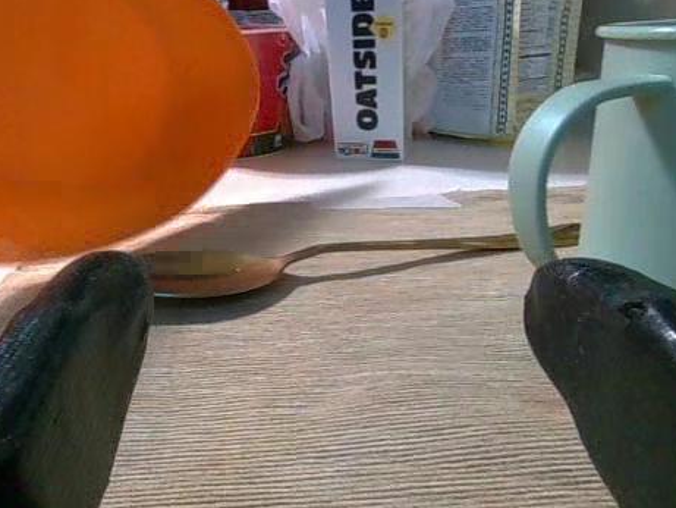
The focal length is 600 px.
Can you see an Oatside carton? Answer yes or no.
yes
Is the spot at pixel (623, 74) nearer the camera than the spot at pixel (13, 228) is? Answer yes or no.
yes
